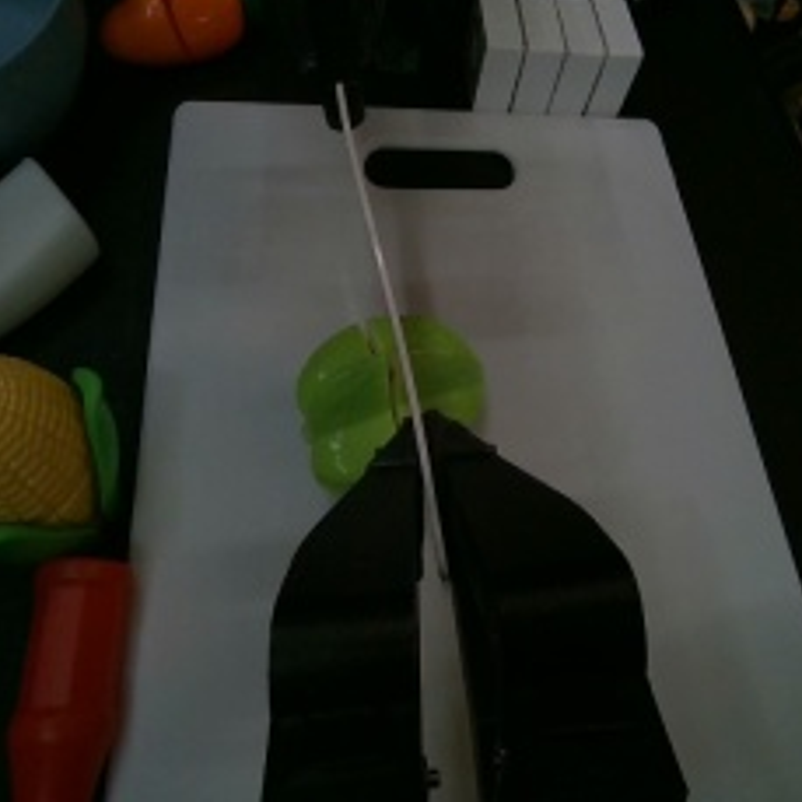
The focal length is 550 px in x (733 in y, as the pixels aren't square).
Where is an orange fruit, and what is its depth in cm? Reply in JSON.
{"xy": [180, 15], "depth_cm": 27.9}
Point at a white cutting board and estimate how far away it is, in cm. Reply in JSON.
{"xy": [639, 436], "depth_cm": 25.7}
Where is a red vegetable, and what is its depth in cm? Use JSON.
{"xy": [75, 660], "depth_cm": 17.0}
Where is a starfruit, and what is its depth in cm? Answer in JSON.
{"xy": [348, 408], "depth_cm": 20.4}
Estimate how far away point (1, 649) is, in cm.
19.0
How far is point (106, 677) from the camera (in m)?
0.176
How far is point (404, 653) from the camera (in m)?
0.070
